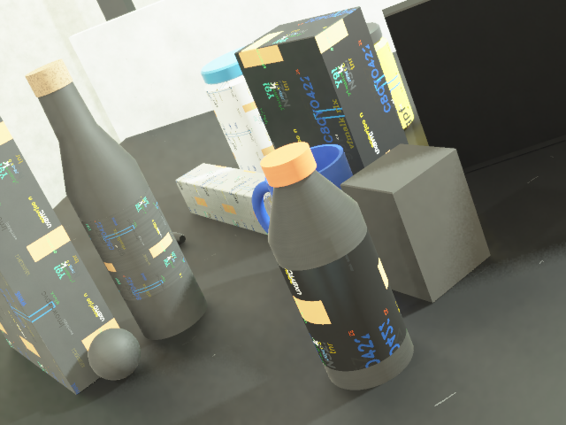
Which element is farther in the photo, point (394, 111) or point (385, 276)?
point (394, 111)

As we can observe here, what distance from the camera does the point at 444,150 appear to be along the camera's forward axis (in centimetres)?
52.7

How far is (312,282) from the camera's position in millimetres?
448

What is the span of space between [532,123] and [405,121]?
20.5 cm

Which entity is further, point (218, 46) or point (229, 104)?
point (218, 46)

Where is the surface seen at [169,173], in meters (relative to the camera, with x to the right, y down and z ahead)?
(-0.153, -0.053, 1.049)

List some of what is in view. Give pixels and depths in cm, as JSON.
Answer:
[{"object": "ball", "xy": [114, 353], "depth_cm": 58.2}]

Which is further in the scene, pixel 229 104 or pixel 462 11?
pixel 229 104

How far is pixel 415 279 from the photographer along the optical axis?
1.746ft

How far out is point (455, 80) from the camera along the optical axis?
1.930 feet

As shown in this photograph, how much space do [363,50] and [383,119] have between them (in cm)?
6.5

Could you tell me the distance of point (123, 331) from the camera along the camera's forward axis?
59.7cm

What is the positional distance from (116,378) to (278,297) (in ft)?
0.457

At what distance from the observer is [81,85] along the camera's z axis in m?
3.482

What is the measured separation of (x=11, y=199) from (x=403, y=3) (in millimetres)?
310

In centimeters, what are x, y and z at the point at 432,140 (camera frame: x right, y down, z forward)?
(12.5, -6.0, 64.6)

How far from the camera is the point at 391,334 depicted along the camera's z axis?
470 mm

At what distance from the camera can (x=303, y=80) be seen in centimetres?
66.4
